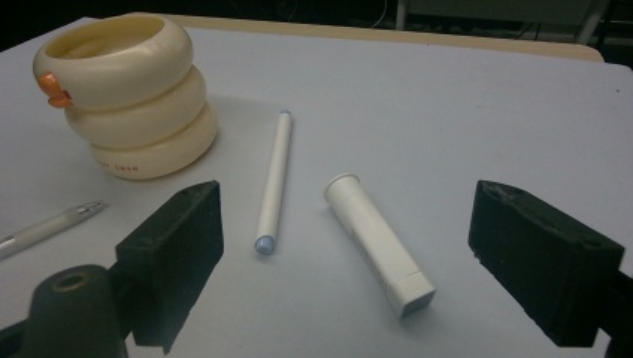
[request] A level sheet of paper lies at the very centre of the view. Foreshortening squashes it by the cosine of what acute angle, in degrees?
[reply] 45°.
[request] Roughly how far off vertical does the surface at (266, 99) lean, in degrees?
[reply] 90°.
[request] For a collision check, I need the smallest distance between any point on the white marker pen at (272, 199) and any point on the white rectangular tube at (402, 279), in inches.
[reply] 1.2 in.
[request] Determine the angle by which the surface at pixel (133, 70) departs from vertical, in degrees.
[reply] 21°.
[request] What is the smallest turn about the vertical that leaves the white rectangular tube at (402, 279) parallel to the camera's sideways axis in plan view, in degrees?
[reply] 67°.
